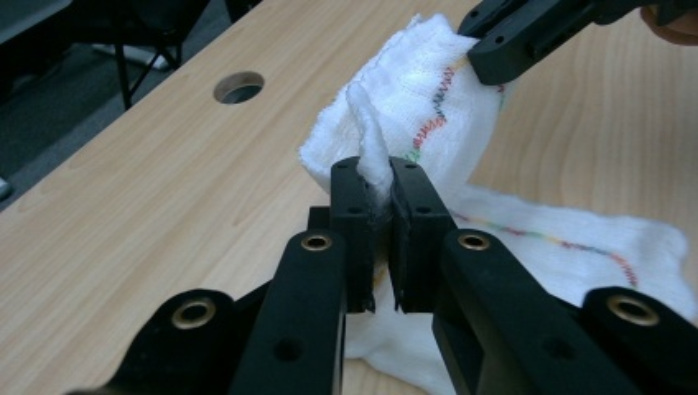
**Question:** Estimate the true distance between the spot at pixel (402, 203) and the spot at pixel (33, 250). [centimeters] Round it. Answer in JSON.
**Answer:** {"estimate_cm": 29}

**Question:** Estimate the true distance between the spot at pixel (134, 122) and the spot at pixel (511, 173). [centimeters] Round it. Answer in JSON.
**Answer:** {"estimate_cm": 32}

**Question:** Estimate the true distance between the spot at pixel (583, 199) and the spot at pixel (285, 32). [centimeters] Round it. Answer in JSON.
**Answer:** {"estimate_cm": 33}

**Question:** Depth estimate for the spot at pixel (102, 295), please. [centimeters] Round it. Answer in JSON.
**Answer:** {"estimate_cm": 22}

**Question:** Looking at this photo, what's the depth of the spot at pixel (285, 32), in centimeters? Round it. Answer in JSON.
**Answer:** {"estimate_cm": 39}

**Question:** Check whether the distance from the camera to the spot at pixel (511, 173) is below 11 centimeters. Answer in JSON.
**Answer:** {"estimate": false}

